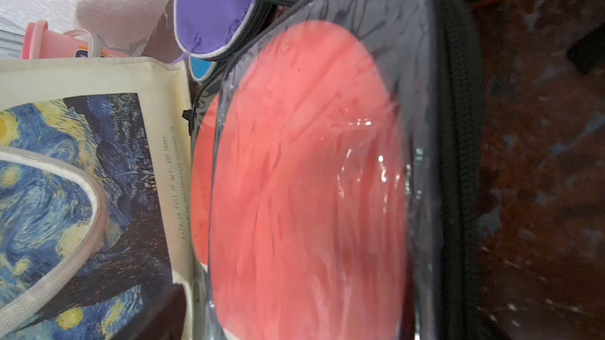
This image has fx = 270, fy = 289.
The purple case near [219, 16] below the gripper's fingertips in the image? No.
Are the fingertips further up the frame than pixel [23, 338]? Yes.
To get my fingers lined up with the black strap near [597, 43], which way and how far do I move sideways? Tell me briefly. It comes to 4.0 in right.
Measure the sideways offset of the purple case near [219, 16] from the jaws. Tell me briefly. About 3.1 in left, I think.
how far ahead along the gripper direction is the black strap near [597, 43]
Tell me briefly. The black strap near [597, 43] is 1.6 in ahead.
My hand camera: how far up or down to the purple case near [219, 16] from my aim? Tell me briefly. I'd say 2.8 in up.
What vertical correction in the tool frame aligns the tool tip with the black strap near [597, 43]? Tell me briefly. Should be 2.9 in up.
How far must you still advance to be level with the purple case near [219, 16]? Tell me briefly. It's 7.8 in.
